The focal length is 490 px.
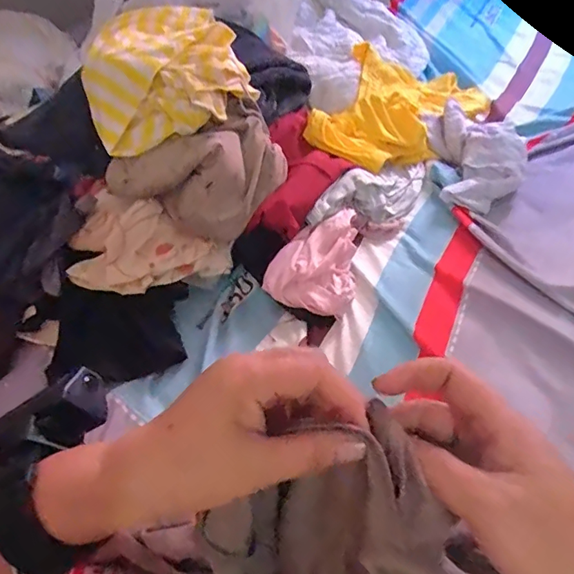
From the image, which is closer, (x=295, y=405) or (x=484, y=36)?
(x=295, y=405)

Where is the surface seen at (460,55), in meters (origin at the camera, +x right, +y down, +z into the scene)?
(0.322, -0.429, 0.914)

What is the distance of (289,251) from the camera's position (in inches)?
21.84

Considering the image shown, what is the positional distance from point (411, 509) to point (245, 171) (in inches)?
16.13

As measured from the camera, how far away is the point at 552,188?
649 mm

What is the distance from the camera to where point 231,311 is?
22.25 inches

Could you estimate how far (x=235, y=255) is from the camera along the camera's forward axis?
584 millimetres

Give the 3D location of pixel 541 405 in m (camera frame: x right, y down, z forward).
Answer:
(0.233, 0.108, 0.450)

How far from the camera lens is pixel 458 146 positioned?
26.40 inches

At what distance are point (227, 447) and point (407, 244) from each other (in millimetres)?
445

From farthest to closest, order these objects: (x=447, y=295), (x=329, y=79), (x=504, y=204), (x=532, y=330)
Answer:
1. (x=329, y=79)
2. (x=504, y=204)
3. (x=447, y=295)
4. (x=532, y=330)

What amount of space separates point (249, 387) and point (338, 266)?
34.4 cm

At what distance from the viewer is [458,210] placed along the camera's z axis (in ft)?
2.05

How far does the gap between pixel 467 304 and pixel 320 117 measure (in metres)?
0.30

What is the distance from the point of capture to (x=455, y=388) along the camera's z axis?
0.774ft

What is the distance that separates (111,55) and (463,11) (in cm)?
84.7

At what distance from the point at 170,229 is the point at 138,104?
140 millimetres

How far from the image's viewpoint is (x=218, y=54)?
54.3cm

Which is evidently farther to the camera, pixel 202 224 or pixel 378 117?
pixel 378 117

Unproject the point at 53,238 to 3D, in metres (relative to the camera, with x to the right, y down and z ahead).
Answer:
(-0.261, -0.055, 0.552)

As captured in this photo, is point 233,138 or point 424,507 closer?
point 424,507

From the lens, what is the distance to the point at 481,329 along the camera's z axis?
511 mm

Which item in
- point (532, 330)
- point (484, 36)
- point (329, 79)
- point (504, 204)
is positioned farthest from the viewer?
point (484, 36)
